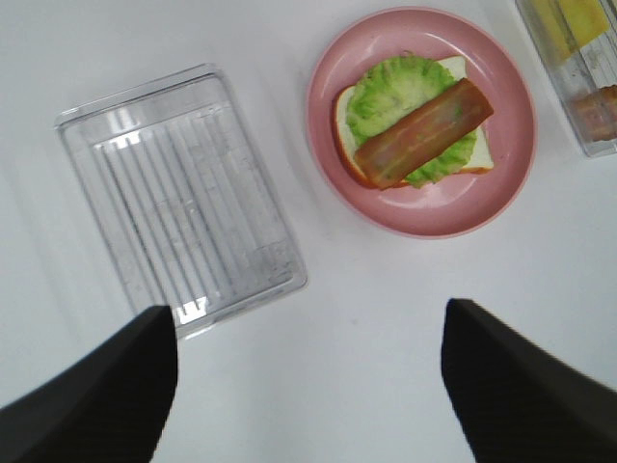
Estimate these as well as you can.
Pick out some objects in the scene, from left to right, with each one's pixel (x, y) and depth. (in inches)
1. clear plastic tray: [187, 212], 16.2 in
2. green lettuce leaf: [395, 87], 16.4 in
3. pink plate: [458, 204], 17.1 in
4. white bread slice: [480, 161], 16.7 in
5. clear plastic tray: [577, 72], 17.0 in

